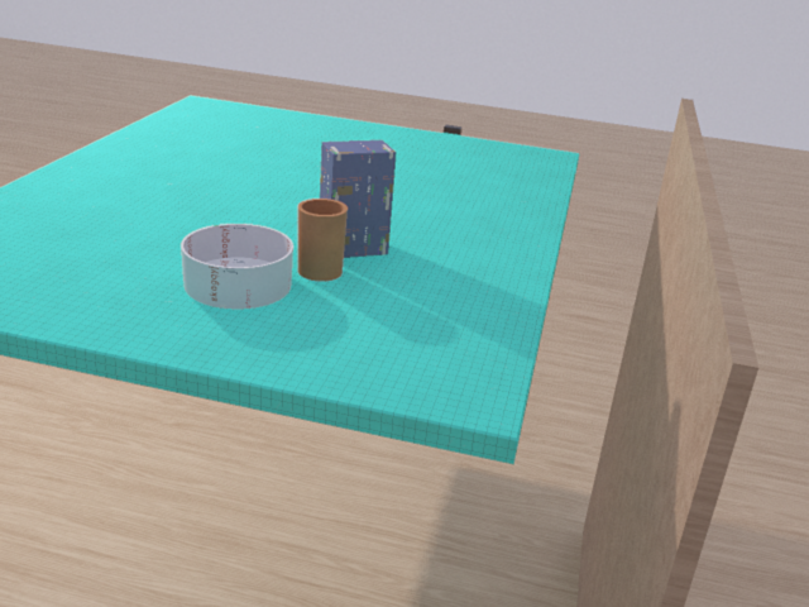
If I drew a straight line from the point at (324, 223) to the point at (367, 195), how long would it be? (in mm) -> 94
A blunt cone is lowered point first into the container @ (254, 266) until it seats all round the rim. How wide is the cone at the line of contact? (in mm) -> 121
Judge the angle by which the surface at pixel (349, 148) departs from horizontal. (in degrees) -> 2
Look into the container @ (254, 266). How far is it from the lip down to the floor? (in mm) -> 43
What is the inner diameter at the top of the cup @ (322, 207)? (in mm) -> 50
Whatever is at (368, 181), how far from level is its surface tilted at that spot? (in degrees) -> 90
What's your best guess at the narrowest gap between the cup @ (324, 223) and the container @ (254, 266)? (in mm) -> 14
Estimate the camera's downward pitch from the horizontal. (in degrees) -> 27
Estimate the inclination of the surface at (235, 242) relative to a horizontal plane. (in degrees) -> 89
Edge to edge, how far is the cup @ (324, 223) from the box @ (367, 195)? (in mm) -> 9
